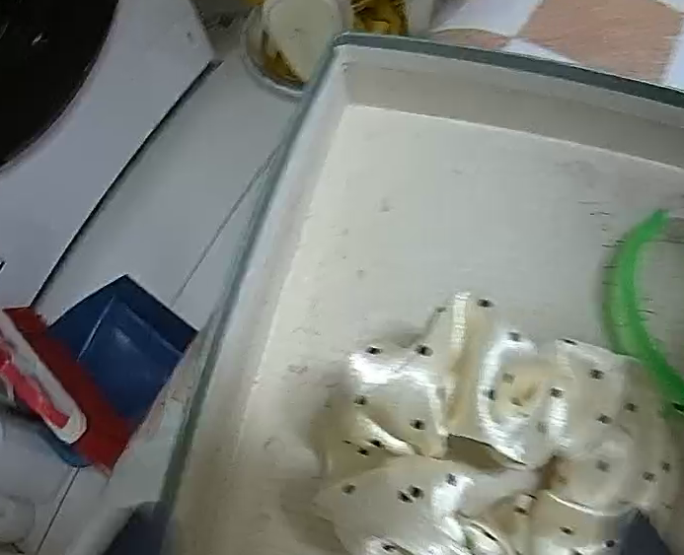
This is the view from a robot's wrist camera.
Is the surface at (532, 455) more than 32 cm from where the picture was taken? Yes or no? no
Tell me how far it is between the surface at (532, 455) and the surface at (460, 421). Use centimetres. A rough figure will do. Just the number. 2
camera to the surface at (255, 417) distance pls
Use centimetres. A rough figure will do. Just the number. 18
